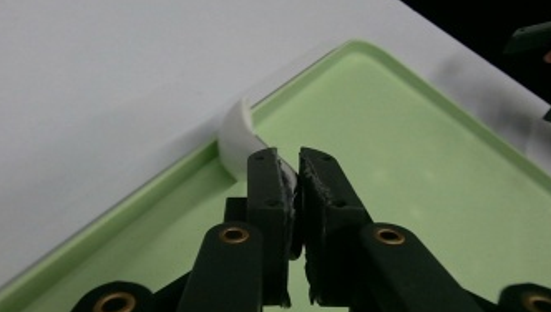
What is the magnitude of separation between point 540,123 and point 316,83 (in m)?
0.310

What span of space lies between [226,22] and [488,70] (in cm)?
35.6

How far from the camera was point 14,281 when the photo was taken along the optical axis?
129 mm

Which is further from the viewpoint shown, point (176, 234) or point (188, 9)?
point (188, 9)

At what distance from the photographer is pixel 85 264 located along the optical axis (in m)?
0.139

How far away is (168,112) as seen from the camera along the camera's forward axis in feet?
0.688

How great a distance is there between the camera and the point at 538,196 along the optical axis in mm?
324

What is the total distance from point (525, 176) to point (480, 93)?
0.119 metres

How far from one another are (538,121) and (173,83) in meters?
0.424

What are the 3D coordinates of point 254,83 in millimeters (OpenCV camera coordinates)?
(-15, -52, 260)

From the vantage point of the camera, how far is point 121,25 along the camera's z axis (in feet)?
0.781

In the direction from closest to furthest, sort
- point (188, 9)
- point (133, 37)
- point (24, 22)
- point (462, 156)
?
point (24, 22), point (133, 37), point (188, 9), point (462, 156)

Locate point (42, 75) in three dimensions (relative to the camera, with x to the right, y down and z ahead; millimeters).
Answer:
(-127, -44, 188)

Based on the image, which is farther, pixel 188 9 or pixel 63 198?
pixel 188 9

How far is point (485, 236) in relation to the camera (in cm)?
26.0

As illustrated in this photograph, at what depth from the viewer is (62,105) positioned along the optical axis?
0.598ft

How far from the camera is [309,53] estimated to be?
1.055 feet

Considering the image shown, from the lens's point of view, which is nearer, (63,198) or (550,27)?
(63,198)

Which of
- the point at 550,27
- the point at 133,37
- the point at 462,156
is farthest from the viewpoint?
the point at 550,27

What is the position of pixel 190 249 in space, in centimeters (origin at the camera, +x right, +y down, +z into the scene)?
(-3.9, 4.3, 16.2)

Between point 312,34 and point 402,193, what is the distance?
0.587 ft

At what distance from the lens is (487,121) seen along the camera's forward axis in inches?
14.95

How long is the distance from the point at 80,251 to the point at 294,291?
0.315ft
